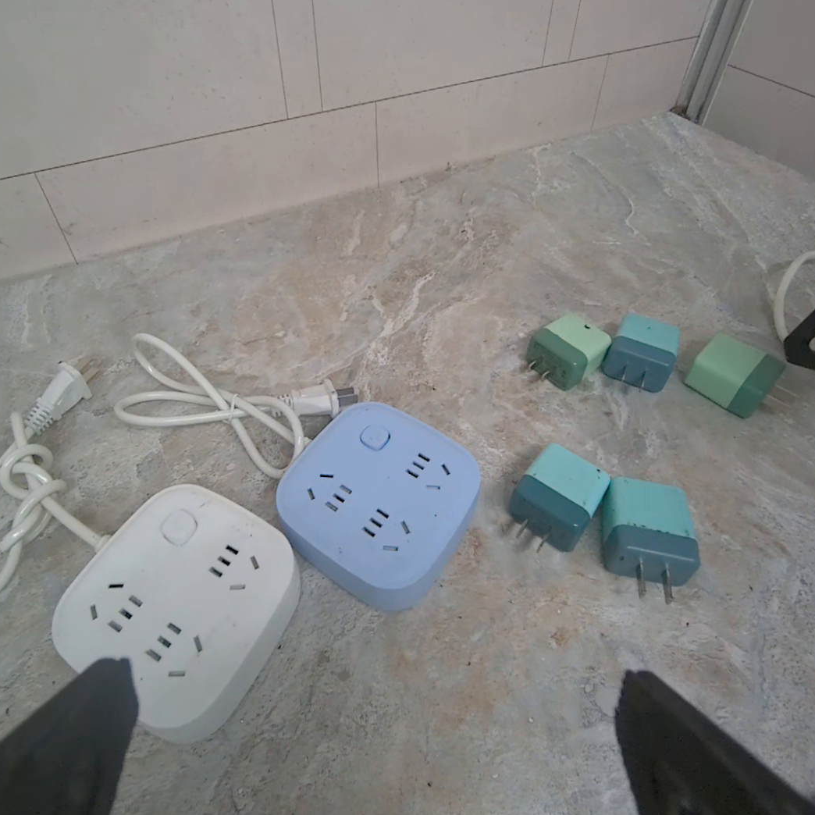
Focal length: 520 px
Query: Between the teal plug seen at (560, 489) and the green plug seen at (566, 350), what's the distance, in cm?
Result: 11.2 cm
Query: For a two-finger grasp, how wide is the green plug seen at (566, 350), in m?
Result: 0.046 m
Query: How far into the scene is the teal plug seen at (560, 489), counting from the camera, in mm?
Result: 290 mm
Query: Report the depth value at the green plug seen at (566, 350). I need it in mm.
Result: 366 mm
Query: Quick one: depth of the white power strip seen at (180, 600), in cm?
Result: 25.2 cm
